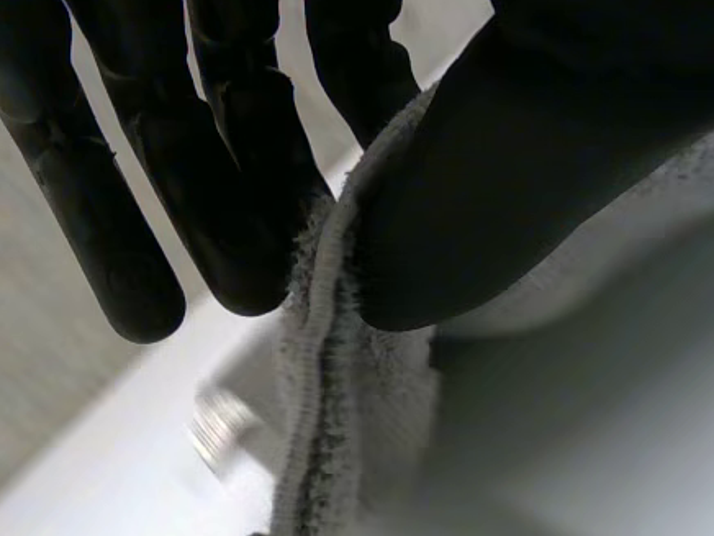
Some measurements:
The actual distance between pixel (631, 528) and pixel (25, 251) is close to 58.6 cm.
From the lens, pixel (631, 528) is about 19.4 cm away.
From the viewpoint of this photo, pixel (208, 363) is 54.1 cm away.
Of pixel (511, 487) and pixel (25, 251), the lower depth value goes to pixel (511, 487).
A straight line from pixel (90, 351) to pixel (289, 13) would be 41.4 cm long.
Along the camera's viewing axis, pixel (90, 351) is 64.0 cm out.
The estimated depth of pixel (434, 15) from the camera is 79.3 cm.
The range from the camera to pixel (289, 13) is 70.9 cm.
